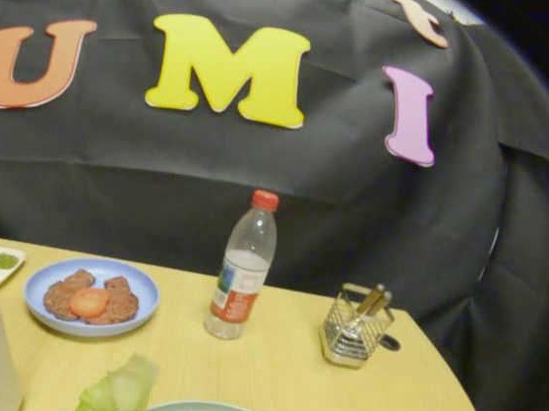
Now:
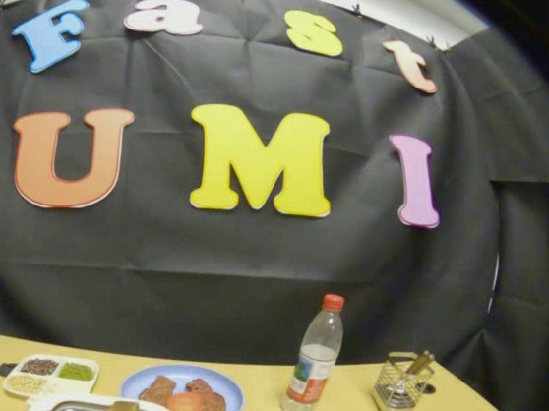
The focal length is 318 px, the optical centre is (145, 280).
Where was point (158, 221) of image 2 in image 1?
[111, 119]
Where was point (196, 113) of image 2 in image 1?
[159, 21]
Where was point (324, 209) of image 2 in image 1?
[295, 121]
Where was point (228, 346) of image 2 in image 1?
[175, 253]
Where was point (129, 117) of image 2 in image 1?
[91, 26]
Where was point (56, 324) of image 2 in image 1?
[4, 219]
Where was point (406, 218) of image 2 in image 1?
[394, 148]
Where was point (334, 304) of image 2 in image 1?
[265, 202]
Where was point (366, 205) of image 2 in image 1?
[347, 125]
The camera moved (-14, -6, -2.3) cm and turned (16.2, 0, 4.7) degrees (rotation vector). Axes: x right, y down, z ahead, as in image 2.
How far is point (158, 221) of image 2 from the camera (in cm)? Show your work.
Same point in image 1: (111, 119)
Lens distortion: too large to triangulate
Depth ≈ 75.3 cm
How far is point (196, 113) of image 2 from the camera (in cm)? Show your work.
Same point in image 1: (159, 21)
Lens distortion: too large to triangulate
Depth ≈ 68.6 cm
